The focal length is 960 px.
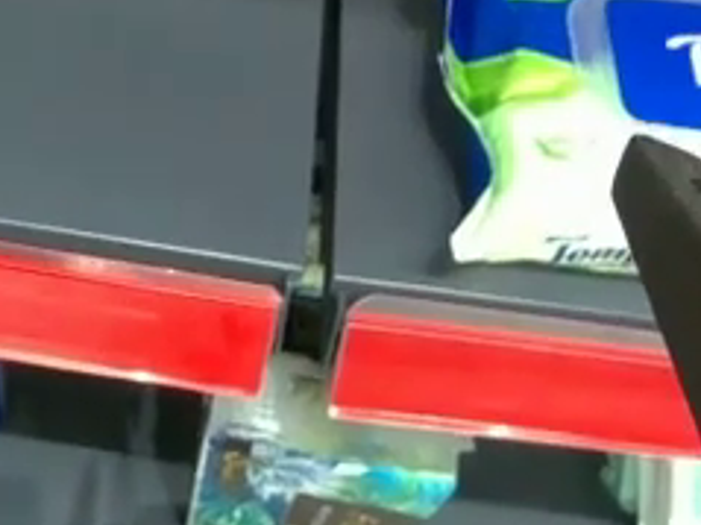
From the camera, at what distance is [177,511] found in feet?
2.285

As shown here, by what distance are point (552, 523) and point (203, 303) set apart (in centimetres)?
53.0

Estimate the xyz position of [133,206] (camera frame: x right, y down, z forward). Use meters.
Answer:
(-0.070, -0.018, 0.302)

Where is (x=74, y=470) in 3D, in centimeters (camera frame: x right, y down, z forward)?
(-20.4, 15.4, 69.3)

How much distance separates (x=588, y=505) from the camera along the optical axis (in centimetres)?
77.2

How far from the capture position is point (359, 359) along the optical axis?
0.313 metres

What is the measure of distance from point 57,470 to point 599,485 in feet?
1.337

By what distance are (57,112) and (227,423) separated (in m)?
0.232

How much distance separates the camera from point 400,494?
0.554 metres

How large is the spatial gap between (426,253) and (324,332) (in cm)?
4.3

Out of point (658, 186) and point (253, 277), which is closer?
point (658, 186)

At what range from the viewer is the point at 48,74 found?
12.94 inches

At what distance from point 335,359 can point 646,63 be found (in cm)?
13.5

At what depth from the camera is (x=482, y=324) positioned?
1.037ft

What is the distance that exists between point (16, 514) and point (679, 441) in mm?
487

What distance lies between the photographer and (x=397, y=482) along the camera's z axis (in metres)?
0.540

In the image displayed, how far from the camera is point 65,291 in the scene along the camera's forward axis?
28.9 centimetres

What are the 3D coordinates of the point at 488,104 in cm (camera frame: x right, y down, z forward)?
(4.3, -5.1, 31.8)

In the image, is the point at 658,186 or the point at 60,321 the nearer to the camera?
the point at 658,186

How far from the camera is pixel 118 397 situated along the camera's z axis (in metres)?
0.724

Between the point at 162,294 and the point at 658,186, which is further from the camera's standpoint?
the point at 162,294
